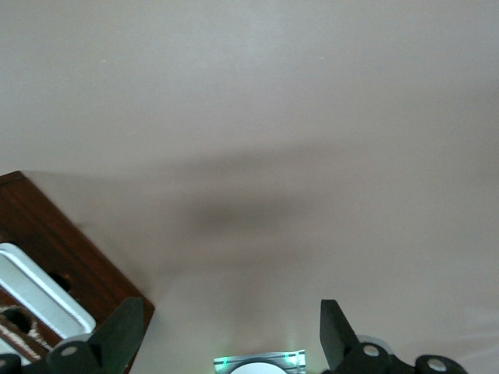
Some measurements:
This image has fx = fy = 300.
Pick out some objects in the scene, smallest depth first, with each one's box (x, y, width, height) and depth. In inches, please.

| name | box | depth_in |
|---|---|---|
| silver metal bar | [0, 243, 96, 96] | 15.6 |
| dark brown wooden box | [0, 171, 154, 184] | 18.4 |

